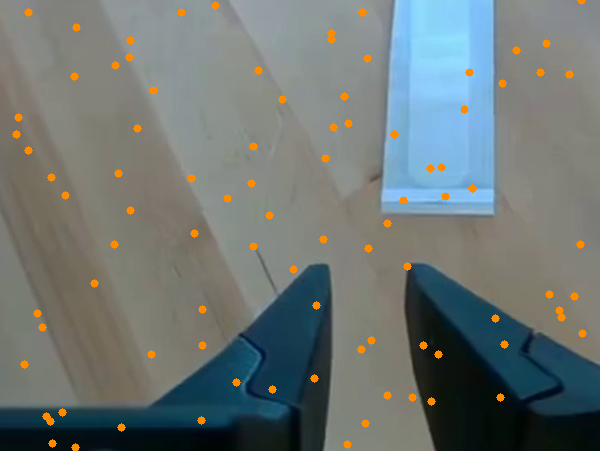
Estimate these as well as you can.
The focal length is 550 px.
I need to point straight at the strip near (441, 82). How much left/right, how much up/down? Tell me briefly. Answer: Go 2.6 centimetres to the right and 2.9 centimetres up.
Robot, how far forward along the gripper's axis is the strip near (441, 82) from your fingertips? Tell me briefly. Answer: I'd say 8.5 centimetres.
